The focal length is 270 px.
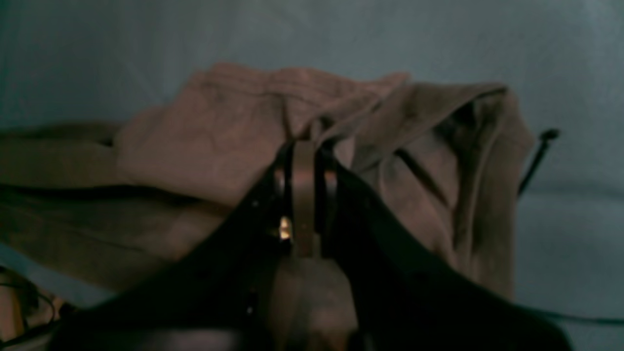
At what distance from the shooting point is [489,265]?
0.13 metres

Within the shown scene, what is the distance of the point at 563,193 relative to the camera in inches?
5.70

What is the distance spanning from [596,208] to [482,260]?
71mm

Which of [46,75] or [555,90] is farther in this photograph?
[46,75]

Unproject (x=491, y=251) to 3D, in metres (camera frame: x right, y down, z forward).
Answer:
(0.090, 0.038, 0.133)

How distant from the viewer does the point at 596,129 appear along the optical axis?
5.49 inches

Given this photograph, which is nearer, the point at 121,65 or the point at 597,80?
the point at 597,80

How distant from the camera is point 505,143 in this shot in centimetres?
13.2

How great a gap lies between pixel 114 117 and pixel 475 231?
312mm

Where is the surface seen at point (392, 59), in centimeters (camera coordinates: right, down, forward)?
(5.2, -7.6, 17.4)

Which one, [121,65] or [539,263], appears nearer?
[539,263]

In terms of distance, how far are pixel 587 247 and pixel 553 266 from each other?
0.77 inches

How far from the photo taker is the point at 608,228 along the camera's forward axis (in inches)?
5.49

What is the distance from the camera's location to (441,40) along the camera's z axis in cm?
16.4

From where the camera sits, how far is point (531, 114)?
5.83 inches

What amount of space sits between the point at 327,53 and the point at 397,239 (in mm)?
161

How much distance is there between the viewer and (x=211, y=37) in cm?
22.4

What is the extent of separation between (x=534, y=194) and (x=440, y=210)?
57mm

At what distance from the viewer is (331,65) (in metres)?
0.19

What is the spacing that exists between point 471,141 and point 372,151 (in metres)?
0.05

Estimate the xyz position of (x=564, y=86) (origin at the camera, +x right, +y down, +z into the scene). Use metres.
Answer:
(0.137, -0.049, 0.143)
